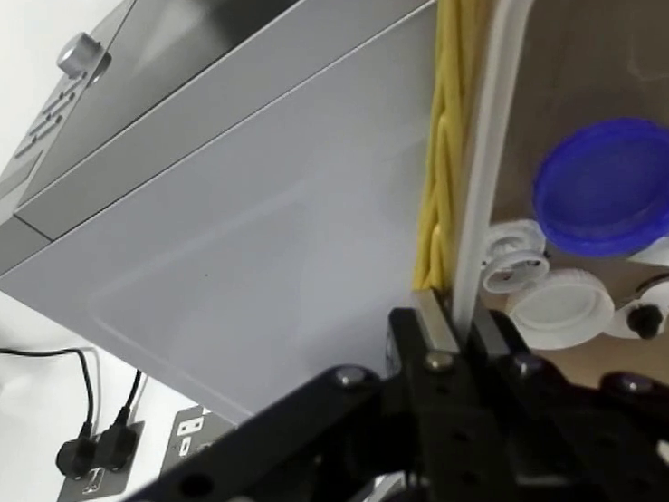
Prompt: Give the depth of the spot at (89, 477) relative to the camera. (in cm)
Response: 71.9 centimetres

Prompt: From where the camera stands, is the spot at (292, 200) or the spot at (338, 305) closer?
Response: the spot at (292, 200)

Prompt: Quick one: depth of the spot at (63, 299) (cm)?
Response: 35.0 centimetres

